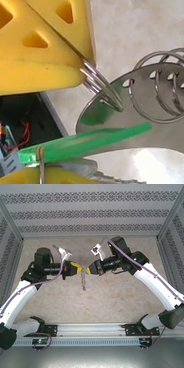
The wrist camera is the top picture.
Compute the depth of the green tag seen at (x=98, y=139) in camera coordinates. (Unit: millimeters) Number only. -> 98
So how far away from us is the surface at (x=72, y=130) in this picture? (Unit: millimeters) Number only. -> 504
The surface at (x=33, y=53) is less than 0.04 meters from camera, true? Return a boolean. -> false
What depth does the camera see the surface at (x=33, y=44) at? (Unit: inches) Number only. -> 4.0
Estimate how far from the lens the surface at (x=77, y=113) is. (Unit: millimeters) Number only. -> 505
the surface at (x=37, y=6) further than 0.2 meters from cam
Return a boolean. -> false
